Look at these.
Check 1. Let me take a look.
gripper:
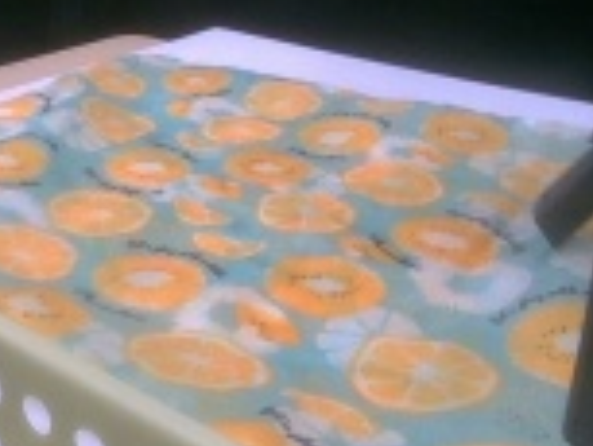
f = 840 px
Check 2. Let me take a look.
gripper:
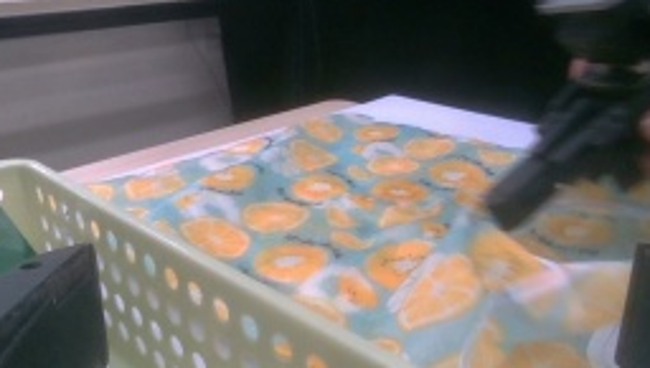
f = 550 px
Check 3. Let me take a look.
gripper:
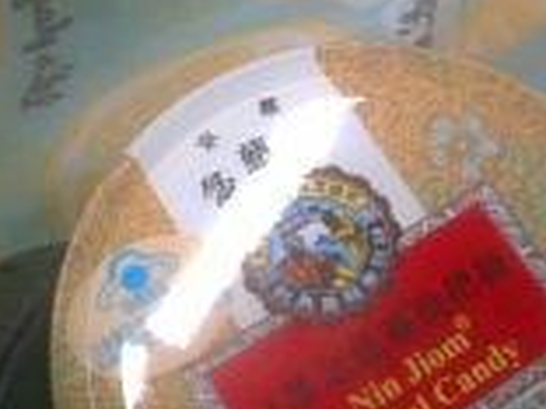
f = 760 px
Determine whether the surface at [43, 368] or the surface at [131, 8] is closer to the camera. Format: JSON {"answer": "surface at [43, 368]"}
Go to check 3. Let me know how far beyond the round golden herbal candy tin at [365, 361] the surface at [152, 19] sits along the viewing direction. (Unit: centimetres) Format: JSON {"answer_cm": 4.8}
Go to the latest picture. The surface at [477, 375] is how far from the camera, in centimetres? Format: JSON {"answer_cm": 7.1}
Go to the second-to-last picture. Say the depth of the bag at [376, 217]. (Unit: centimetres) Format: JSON {"answer_cm": 40.7}
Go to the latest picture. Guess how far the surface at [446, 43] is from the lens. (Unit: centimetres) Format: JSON {"answer_cm": 12.9}
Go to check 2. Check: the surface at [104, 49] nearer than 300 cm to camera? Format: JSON {"answer": true}
